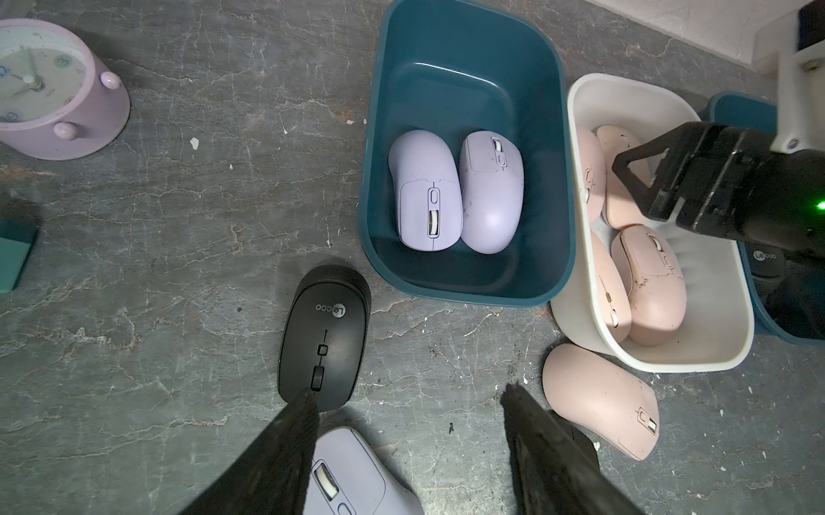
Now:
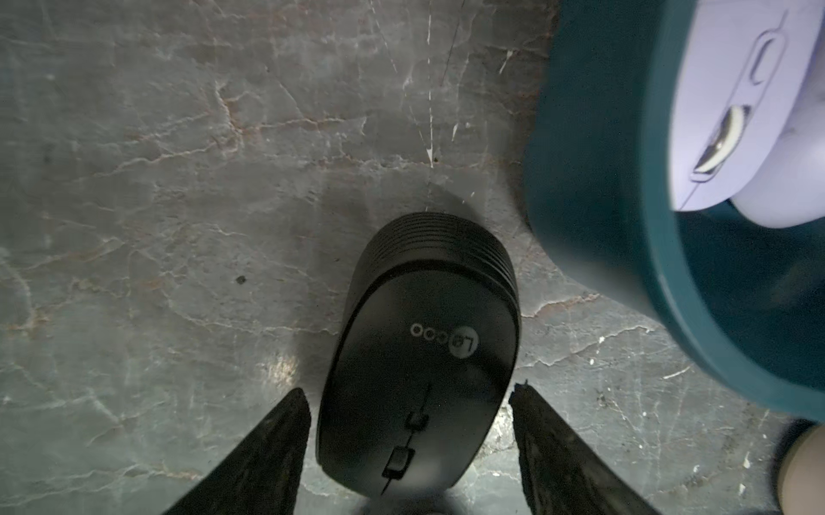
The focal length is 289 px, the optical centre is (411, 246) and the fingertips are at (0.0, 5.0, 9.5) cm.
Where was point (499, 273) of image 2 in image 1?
[358, 286]
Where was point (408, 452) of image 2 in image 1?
[321, 369]
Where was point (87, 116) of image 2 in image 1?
[173, 245]
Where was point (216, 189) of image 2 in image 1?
[229, 269]
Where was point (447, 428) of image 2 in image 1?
[337, 352]
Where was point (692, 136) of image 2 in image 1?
[419, 222]
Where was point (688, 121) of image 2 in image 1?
[417, 217]
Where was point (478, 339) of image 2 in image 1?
[345, 308]
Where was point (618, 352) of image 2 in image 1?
[436, 324]
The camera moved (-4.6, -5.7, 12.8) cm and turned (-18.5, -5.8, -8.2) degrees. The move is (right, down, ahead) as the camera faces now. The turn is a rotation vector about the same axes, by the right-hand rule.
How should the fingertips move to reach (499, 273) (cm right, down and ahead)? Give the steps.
In image 1: (358, 286)
Lens distortion: small
With the camera's turn undone = (358, 286) rotated by (18.5, 5.8, 8.2) degrees = (389, 186)
Disparity in x = 389 − 499 = -110 px
Pixels from centre = 389 − 411 = -22 px
Depth = (focal length × move right − pixels from centre × move ahead) / disparity = (289 × (-4.6) − (-22) × 12.8) / (-110) = (-1329.4 − (-281.6)) / (-110) = -1047.8 / (-110) = 9.5 cm
Right of the camera = (x − centre x) × depth / focal length = (499 − 411) × 9.5 / 289 = 2.9 cm
Down from the camera = (y − centre y) × depth / focal length = (273 − 246) × 9.5 / 289 = 0.9 cm
Offset = (right, down, depth) − fingertips = (2.9, 0.9, 9.5) − (0.0, 5.0, 9.5) = (2.9, -4.1, 0.0) cm
Between the fingers? no
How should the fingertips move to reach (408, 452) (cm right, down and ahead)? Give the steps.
In image 1: (321, 369)
Lens distortion: small
With the camera's turn undone = (321, 369) rotated by (18.5, 5.8, 8.2) degrees = (349, 257)
Disparity in y = 257 − 452 = -195 px
Pixels from centre = 257 − 246 = 11 px
Depth = (focal length × move down − pixels from centre × move ahead) / disparity = (289 × (-5.7) − 11 × 12.8) / (-195) = (-1647.3 − 140.8) / (-195) = -1788.1 / (-195) = 9.2 cm
Right of the camera ≈ -0.1 cm
Down from the camera ≈ 6.1 cm
Offset = (right, down, depth) − fingertips = (-0.1, 6.1, 9.2) − (0.0, 5.0, 9.5) = (-0.1, 1.1, -0.3) cm
Between the fingers? yes
